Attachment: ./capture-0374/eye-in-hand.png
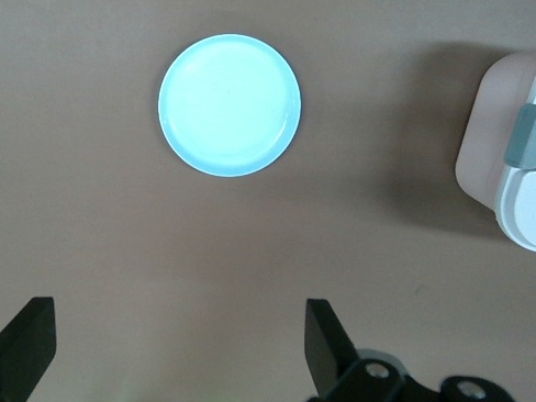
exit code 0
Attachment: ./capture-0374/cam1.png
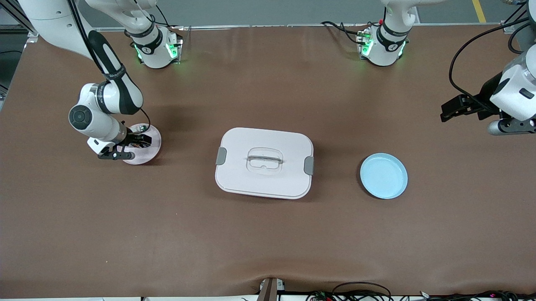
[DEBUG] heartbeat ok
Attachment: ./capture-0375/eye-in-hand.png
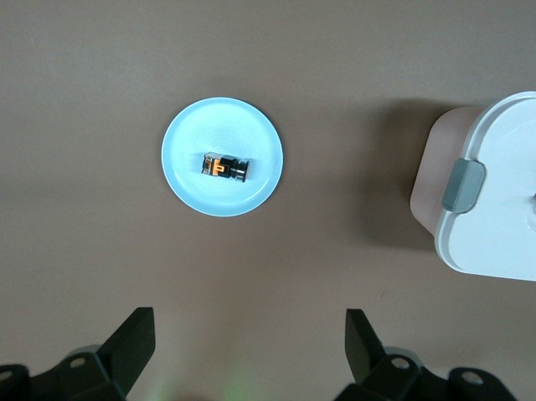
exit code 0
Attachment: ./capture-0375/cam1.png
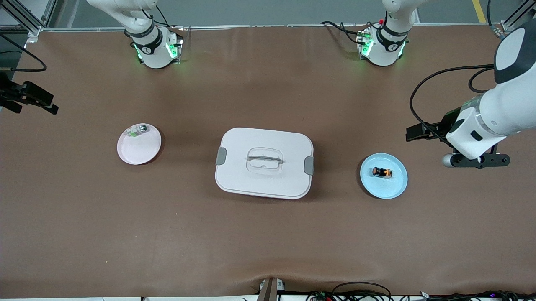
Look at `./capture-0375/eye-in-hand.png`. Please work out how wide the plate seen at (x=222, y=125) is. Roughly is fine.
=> 186 millimeters
